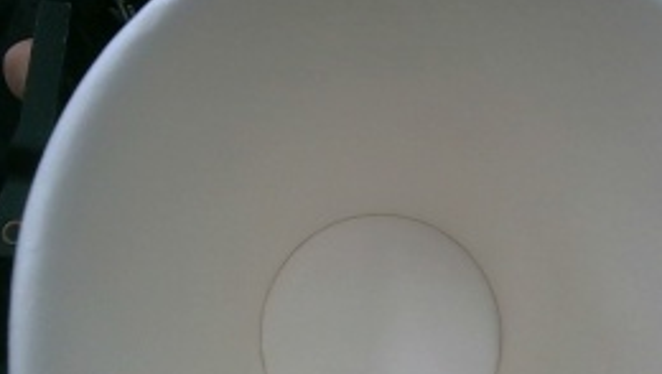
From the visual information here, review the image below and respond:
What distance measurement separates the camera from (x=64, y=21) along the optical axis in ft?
0.40

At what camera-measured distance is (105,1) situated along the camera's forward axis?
126mm

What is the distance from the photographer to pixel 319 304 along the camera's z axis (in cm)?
10.6

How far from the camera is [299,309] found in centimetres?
10.6

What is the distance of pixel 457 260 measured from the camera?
10.7cm

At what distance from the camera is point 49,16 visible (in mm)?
124
